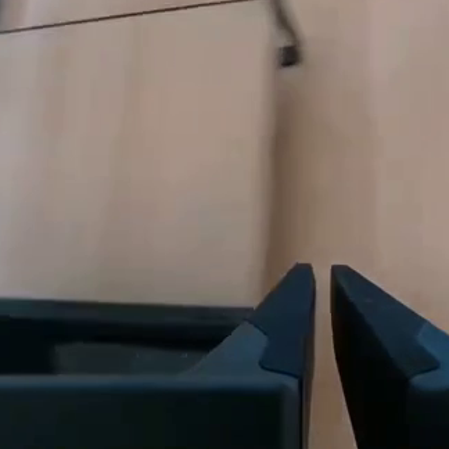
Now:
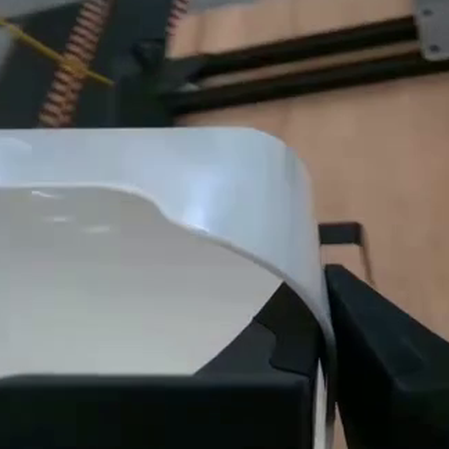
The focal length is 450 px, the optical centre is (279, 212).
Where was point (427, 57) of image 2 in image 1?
out of view
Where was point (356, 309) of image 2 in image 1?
on the gripper
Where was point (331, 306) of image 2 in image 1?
on the gripper
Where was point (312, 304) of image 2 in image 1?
on the gripper
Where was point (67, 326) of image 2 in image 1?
out of view
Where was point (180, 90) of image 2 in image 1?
out of view
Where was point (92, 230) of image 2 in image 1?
out of view
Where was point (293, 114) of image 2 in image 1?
out of view
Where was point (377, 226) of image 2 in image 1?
out of view
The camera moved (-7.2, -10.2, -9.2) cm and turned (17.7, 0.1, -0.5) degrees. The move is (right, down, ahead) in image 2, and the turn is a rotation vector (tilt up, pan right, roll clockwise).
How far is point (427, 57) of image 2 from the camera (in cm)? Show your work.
Match in image 1: out of view, so can't triangulate
Depth by eye ≈ 44.6 cm
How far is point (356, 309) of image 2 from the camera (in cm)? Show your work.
Match in image 1: it moves with the camera, so can't triangulate
Depth by eye ≈ 8.0 cm
